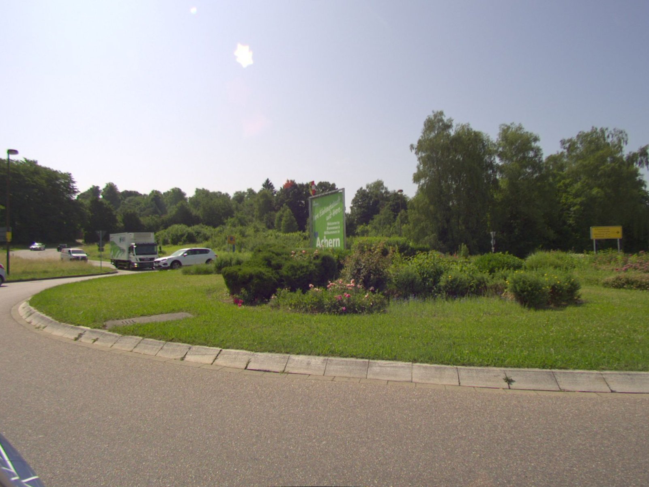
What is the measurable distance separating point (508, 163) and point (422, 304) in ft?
172

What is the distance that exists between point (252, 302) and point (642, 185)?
84630mm

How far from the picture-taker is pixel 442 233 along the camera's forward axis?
5156cm

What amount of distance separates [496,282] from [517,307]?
3.57ft

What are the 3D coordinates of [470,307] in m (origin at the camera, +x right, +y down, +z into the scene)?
(2.97, 1.26, 8.30)

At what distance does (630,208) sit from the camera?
64.6m

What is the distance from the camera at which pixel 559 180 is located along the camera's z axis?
62.8m

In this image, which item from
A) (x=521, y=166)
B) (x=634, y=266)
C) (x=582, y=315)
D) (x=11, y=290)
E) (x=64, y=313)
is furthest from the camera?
(x=521, y=166)

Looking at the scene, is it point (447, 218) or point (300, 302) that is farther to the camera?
point (447, 218)

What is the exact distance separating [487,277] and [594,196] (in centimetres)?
6057

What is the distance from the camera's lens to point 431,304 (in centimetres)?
878

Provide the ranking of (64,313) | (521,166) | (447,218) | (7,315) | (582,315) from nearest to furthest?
(582,315) → (64,313) → (7,315) → (447,218) → (521,166)

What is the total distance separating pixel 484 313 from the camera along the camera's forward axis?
7.87 metres

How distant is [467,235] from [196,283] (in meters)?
41.9

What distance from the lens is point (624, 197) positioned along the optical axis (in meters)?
61.8

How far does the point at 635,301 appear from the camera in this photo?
9.18m

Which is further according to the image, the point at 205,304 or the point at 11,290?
the point at 11,290

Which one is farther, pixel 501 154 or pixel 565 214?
pixel 565 214

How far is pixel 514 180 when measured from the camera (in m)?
51.0

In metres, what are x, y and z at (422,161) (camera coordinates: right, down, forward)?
(11.69, -9.50, 48.64)

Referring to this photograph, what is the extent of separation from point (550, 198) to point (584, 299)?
161 feet

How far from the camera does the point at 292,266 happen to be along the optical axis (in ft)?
31.4

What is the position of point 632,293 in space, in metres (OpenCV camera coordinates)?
(7.90, 1.25, 10.51)
